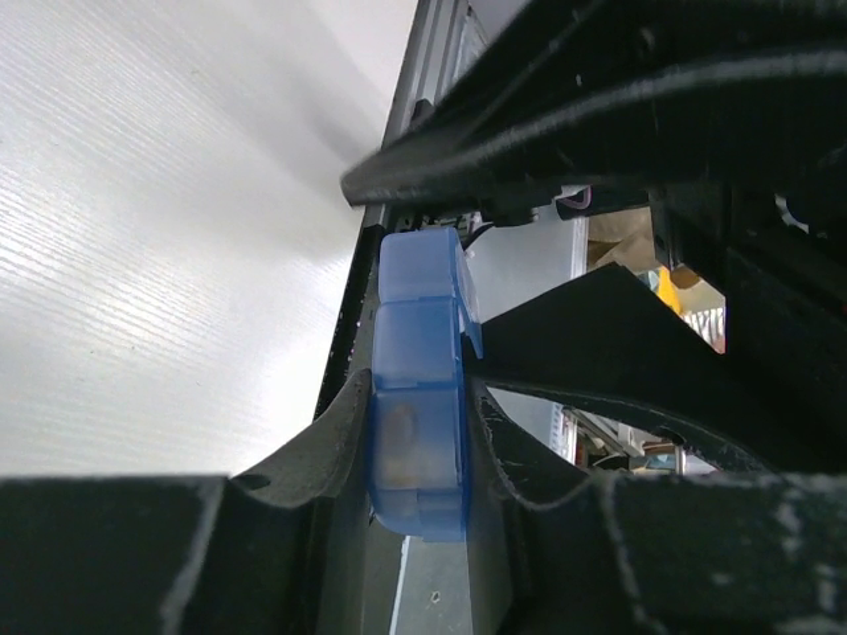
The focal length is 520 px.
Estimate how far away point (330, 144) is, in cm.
43.4
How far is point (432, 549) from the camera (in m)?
0.512
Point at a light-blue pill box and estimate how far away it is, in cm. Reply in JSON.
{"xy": [417, 438], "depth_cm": 12.0}
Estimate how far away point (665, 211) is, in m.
0.155
